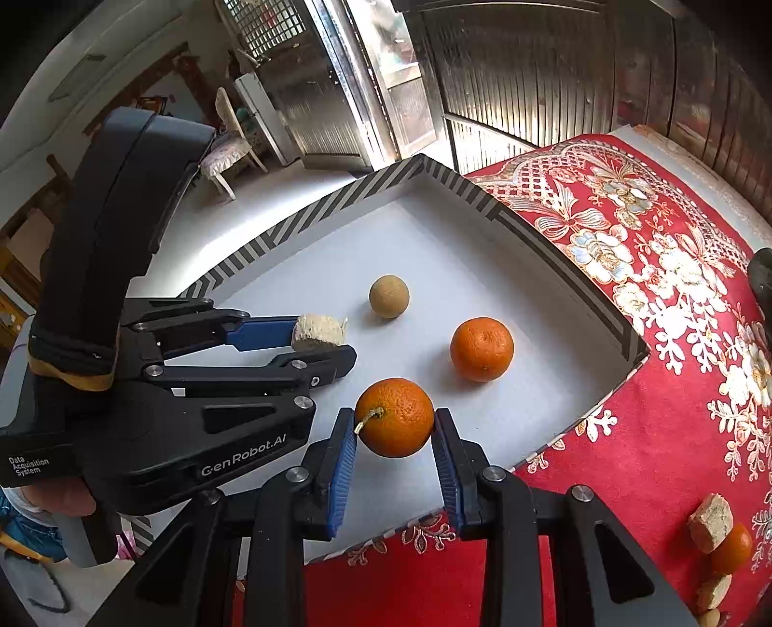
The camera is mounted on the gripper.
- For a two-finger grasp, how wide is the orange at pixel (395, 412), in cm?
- Probably around 3.0 cm.
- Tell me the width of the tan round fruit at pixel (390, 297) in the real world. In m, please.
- I'd put it at 0.024 m.
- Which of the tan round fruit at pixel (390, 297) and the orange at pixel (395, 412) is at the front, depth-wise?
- The orange, by the look of it.
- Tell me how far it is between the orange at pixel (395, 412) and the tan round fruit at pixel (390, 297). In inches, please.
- That's roughly 3.2 in.
